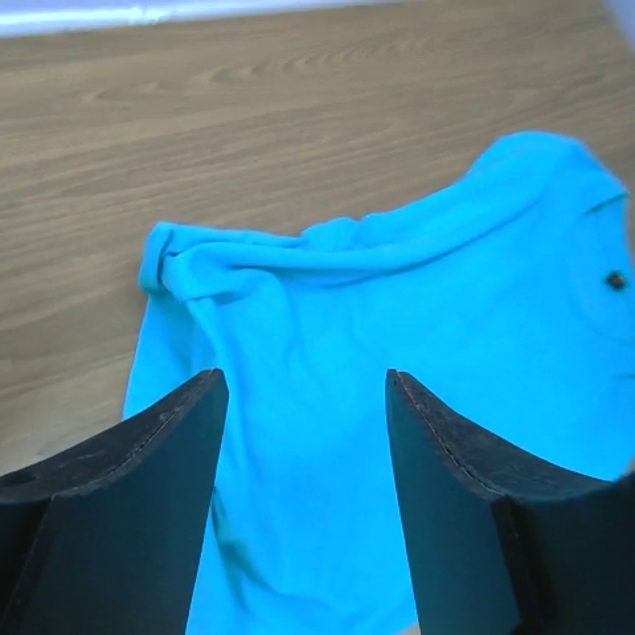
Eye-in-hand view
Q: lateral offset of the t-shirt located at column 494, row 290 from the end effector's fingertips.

right: 142 mm

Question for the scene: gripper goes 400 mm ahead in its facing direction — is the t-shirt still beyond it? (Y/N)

N

